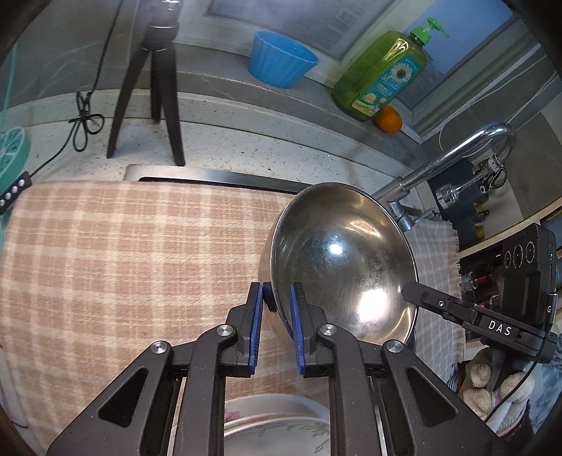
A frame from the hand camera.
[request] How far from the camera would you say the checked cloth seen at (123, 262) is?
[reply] 16.0 cm
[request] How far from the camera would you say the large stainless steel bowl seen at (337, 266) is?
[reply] 17.6 cm
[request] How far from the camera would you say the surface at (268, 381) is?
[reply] 18.0 cm
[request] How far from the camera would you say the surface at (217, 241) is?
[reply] 21.3 cm
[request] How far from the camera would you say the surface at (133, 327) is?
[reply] 14.4 cm
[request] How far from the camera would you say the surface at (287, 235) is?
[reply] 15.8 cm
